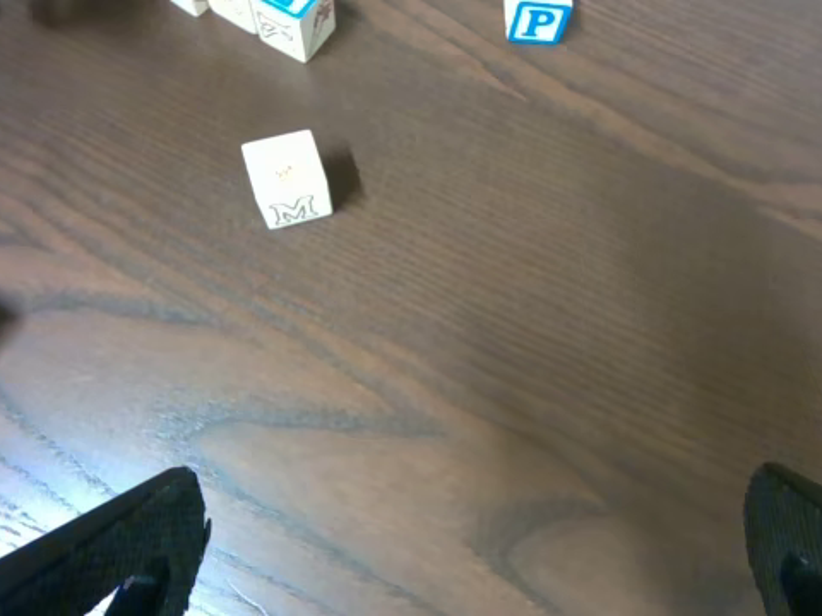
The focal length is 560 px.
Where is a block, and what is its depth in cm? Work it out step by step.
Pixel: (283, 159)
Edges: (277, 137), (298, 221)
Size in pixels = √((298 − 277)² + (221 − 137)²) = 87 px
Real size ≈ 3.8 cm
Depth = focal length × real size / size in pixels = 560 × 3.8 / 87 = 24.5 cm
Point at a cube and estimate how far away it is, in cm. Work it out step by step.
Pixel: (297, 41)
Edges: (259, 31), (331, 31)
Size in pixels = 331 − 259 = 72 px
Real size ≈ 3.6 cm
Depth = focal length × real size / size in pixels = 560 × 3.6 / 72 = 28.0 cm
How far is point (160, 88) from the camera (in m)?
0.272
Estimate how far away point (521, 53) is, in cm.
31.0
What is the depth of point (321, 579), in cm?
22.1
